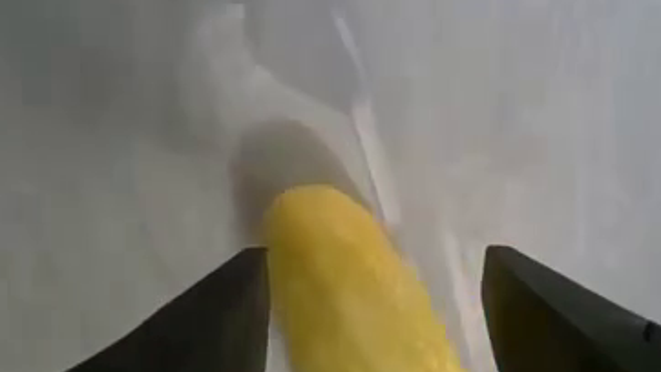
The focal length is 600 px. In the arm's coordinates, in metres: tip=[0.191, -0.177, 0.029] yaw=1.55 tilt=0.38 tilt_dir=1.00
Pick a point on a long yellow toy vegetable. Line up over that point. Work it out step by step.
Long yellow toy vegetable: at (373, 334)
Going straight down, the gripper lands at: (344, 222)
Offset right in the picture ≈ 0.000 m
Offset up in the picture ≈ -0.015 m
Picture right, in the arm's axes = (cos(yaw), sin(yaw)) = (cos(1.55), sin(1.55)) = (0.021, 1.000)
Picture up, in the arm's axes = (-sin(yaw), cos(yaw)) = (-1.000, 0.021)
Move = offset right × picture right + offset up × picture up = 0.000 × (0.021, 1.000) + (-0.015) × (-1.000, 0.021) = (0.015, 0.000) m
Goal = tip + move = (0.191, -0.177) + (0.015, 0.000) = (0.206, -0.177) m
Distance to move = √(0.015² + 0.000²) = 0.015 m
Already lined up (within 0.02 m)? 0.015 < 0.02, so yes
